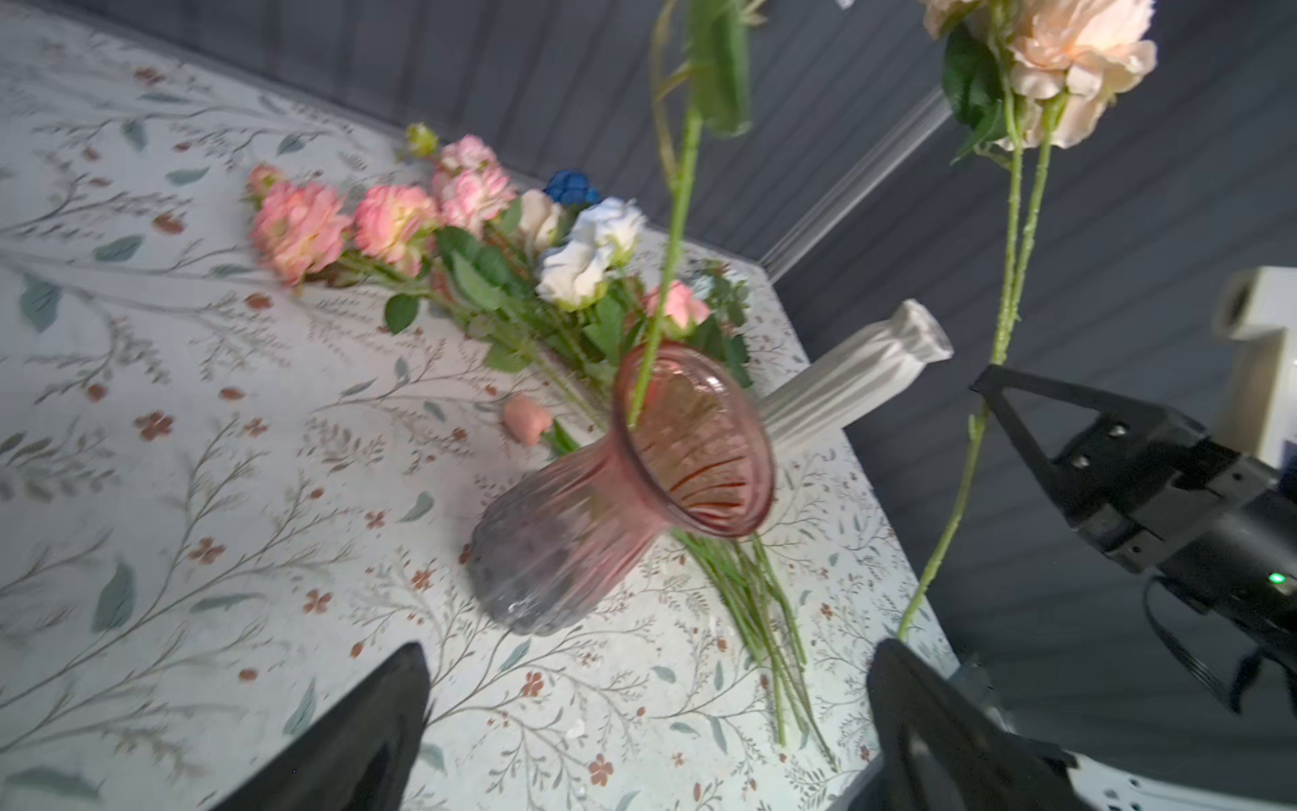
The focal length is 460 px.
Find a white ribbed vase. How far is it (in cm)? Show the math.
Location: (871, 367)
Edge pixels: (830, 351), (871, 410)
Apparent size = √((871 - 830)² + (410 - 351)²) = 72 px
Real size ≈ 7.8 cm
Distance from the camera = focal length · real size / apparent size = 460 · 7.8 / 72 = 49.8 cm
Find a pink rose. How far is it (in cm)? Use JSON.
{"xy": [299, 224], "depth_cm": 31.7}
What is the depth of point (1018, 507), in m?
0.652
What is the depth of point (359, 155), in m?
0.451
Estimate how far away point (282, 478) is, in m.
0.293
